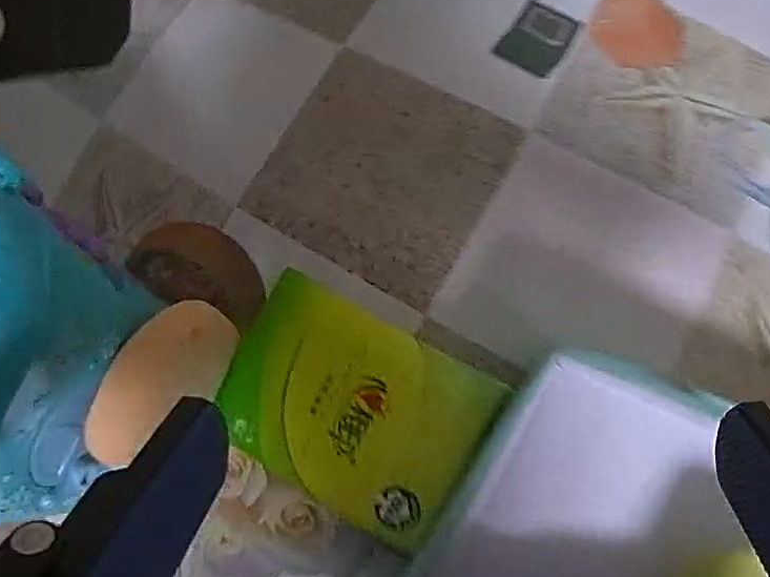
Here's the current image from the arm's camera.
Operator: Suppose the right arm holds the small dark square at (x=535, y=33) and the left arm holds the green tissue pack at (x=351, y=416), each across its width. Which arm has its fingers closer together, left arm or right arm?
Robot: right arm
Operator: Is the arm more likely to bump nearby things while moving the green tissue pack at (x=351, y=416) than while moving the small dark square at (x=535, y=33)?
Robot: yes
Operator: If I'm facing the camera, should I look to my left or right of the green tissue pack at (x=351, y=416) to find the small dark square at (x=535, y=33)?
Robot: left
